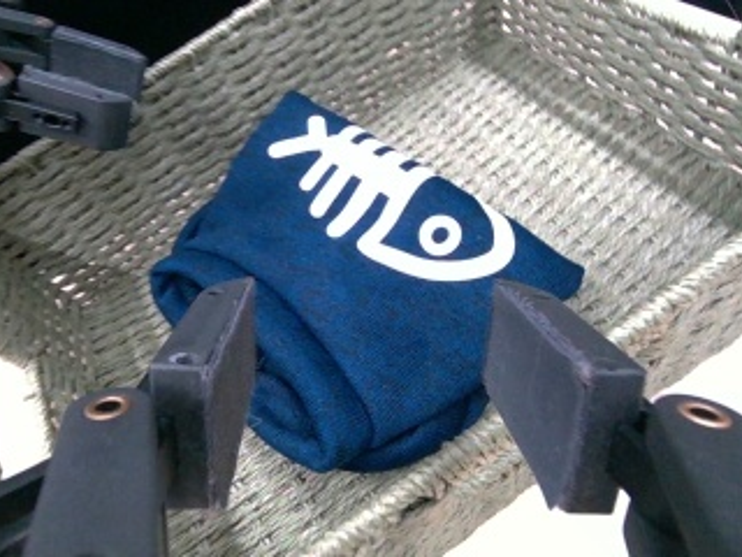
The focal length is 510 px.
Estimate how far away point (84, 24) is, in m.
0.353
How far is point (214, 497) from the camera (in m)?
0.077
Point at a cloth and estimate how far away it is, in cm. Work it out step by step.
Pixel: (353, 314)
Edge pixels: (254, 430), (439, 178)
Apparent span = √((439 − 254)² + (430 − 178)²) = 313 px
True span ≈ 15.6 cm
Depth = focal length × true span ÷ apparent span = 510 × 15.6 ÷ 313 = 25.4 cm
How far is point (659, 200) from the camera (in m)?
0.279
